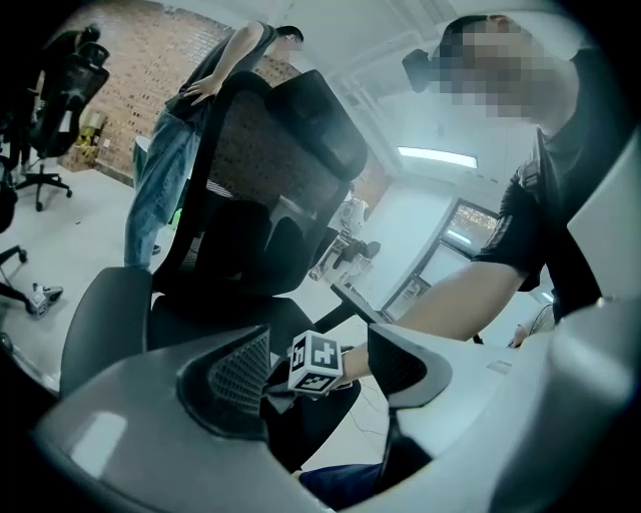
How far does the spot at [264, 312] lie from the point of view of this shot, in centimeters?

47.4 cm.

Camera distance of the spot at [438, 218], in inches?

Around 87.2 in.

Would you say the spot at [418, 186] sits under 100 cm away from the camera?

no

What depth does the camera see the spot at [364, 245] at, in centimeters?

Looks like 248.3 cm.

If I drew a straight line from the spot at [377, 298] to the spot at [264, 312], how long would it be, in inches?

Somewhere around 101.2 in.

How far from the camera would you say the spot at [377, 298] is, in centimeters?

It's about 265.4 cm away.

